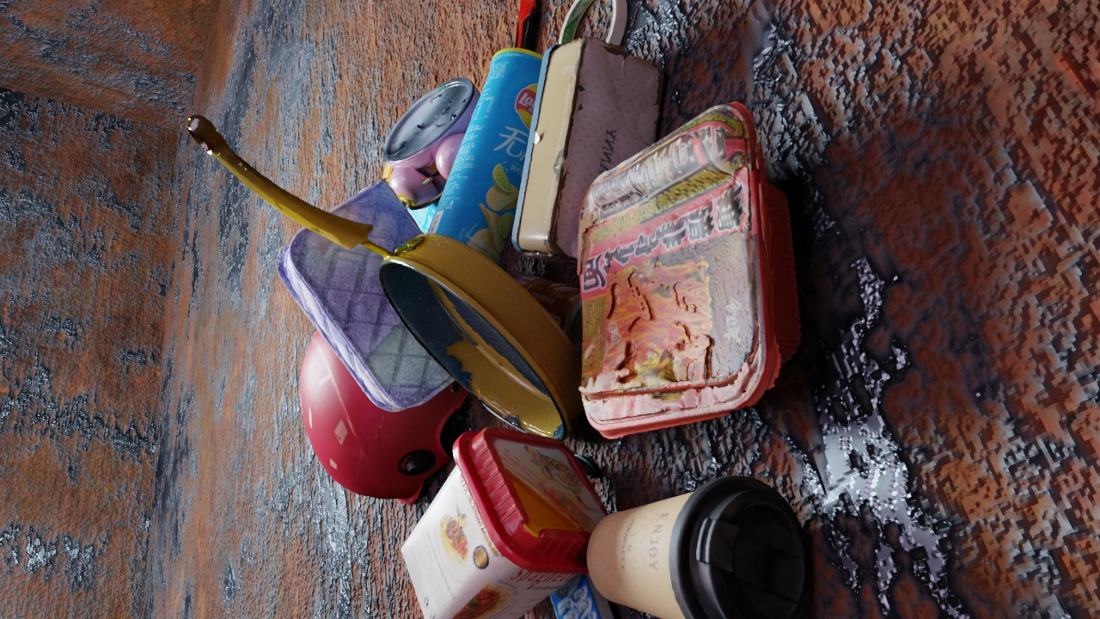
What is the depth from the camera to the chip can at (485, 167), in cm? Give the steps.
Opposite edges: (536, 52), (464, 243)
Actual size parallel to the image plane ~ 18.2 cm
Size in pixels = sqrt((536 - 464)**2 + (243 - 52)**2) = 204 px
Focal length ~ 790 px
Depth = focal length * actual size / size in pixels = 790 * 18.2 / 204 = 70.5 cm
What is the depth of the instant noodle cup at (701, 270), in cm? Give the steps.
Opposite edges: (699, 113), (699, 422)
Actual size parallel to the image plane ~ 19.8 cm
Size in pixels = 422 - 113 = 309 px
Depth = focal length * actual size / size in pixels = 790 * 19.8 / 309 = 50.6 cm
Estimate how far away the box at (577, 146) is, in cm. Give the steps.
Opposite edges: (608, 43), (571, 259)
Actual size parallel to the image plane ~ 17.1 cm
Size in pixels = sqrt((608 - 571)**2 + (259 - 43)**2) = 219 px
Depth = focal length * actual size / size in pixels = 790 * 17.1 / 219 = 61.7 cm
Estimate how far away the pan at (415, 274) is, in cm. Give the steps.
Opposite edges: (195, 114), (548, 437)
Actual size parallel to the image plane ~ 36.2 cm
Size in pixels = sqrt((548 - 195)**2 + (437 - 114)**2) = 478 px
Depth = focal length * actual size / size in pixels = 790 * 36.2 / 478 = 59.8 cm
